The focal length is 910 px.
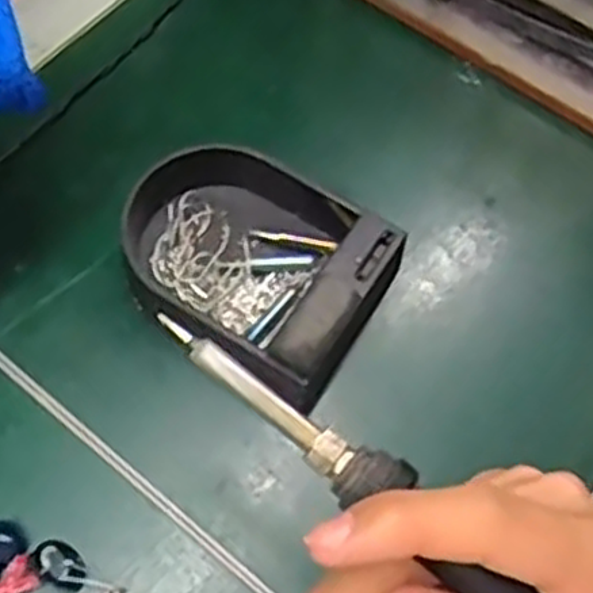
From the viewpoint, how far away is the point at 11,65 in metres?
0.278

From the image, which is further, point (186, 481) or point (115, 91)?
point (115, 91)

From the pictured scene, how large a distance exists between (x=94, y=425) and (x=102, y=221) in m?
0.089

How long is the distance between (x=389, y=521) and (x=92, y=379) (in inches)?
6.20

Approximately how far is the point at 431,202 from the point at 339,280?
78 mm

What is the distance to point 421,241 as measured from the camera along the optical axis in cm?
38.5

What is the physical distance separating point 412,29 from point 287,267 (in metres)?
0.147

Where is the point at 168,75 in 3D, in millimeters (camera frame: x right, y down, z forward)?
(-59, -102, 413)

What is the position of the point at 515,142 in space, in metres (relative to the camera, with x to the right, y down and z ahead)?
(0.099, -0.070, 0.410)

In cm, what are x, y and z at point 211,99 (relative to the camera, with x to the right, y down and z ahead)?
(-3.8, -9.0, 41.0)

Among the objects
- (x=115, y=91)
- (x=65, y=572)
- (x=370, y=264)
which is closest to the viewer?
(x=65, y=572)

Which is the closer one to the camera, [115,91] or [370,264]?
[370,264]

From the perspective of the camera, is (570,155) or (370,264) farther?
(570,155)

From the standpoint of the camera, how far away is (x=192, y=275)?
360mm

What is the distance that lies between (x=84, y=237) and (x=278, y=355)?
10.9 cm

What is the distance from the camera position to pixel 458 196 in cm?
39.3

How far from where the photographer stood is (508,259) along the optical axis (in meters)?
0.385

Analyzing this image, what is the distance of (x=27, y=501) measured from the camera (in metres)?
0.331

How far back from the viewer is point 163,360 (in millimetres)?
355

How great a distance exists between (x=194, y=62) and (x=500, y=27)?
0.146 metres

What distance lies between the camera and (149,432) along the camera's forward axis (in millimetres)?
344

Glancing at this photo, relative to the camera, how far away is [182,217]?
366mm

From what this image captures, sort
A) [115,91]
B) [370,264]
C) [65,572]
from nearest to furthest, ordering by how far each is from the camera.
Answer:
[65,572]
[370,264]
[115,91]
